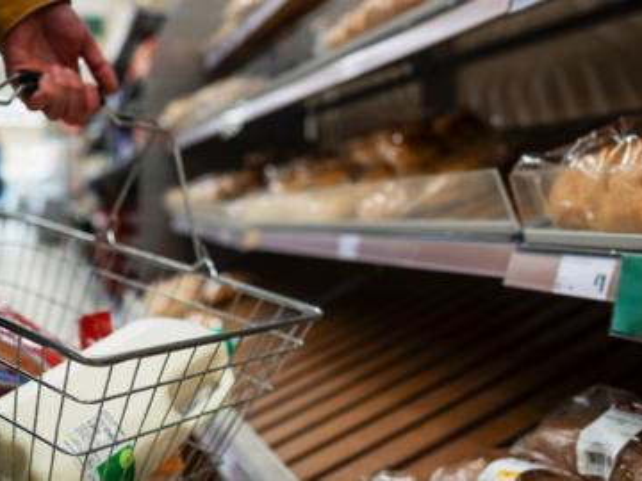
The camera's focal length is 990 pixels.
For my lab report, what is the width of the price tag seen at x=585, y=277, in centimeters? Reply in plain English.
The price tag seen at x=585, y=277 measures 6.1 centimeters across.
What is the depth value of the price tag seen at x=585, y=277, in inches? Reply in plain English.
Measured from the camera, the price tag seen at x=585, y=277 is 41.5 inches away.
